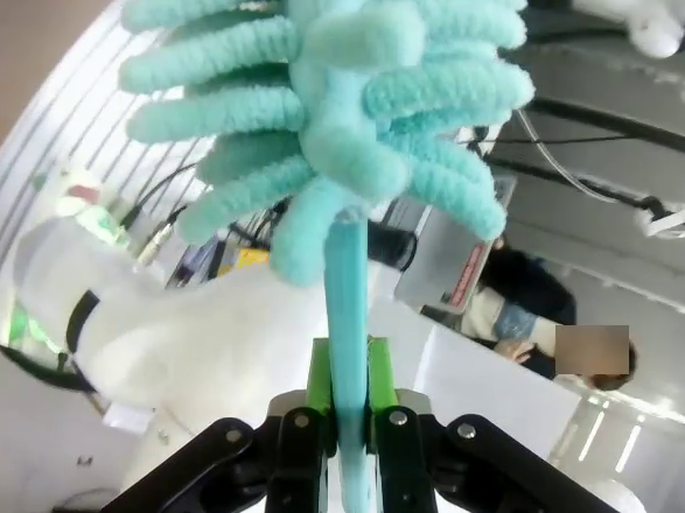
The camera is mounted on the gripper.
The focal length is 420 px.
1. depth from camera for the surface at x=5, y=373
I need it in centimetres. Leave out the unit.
100.3
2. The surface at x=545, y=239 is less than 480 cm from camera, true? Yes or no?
Yes.
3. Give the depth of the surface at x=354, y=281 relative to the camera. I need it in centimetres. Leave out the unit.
9.9
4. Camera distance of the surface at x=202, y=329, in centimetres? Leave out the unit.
28.6
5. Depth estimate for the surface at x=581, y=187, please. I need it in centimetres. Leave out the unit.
110.5
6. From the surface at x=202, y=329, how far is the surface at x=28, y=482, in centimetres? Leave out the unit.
156.7
